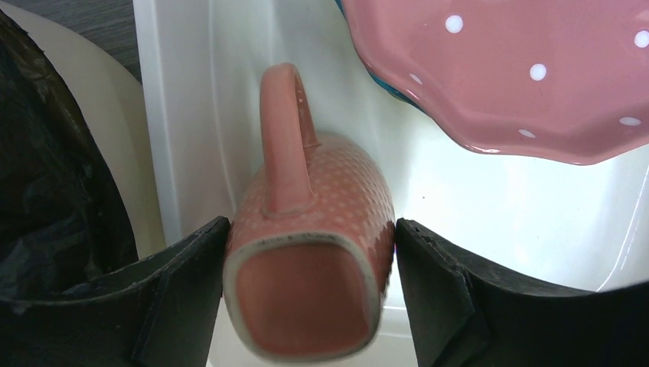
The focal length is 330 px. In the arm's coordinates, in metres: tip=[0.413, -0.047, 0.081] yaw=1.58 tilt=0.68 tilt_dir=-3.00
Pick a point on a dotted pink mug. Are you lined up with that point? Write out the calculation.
Dotted pink mug: at (321, 176)
Spot straight below the gripper: (317, 224)
Error right in the image ≈ 0.004 m
Error up in the image ≈ 0.027 m
Image right, in the arm's axes = (cos(yaw), sin(yaw)) = (cos(1.58), sin(1.58)) = (-0.009, 1.000)
Image up, in the arm's axes = (-sin(yaw), cos(yaw)) = (-1.000, -0.009)
Move = error right × image right + error up × image up = 0.004 × (-0.009, 1.000) + 0.027 × (-1.000, -0.009) = (-0.027, 0.004) m
New position = tip + move = (0.413, -0.047) + (-0.027, 0.004) = (0.386, -0.043) m
Distance to move = √((-0.027)² + 0.004²) = 0.027 m
Lined up (within 0.02 m)? 0.027 ≥ 0.02, so no
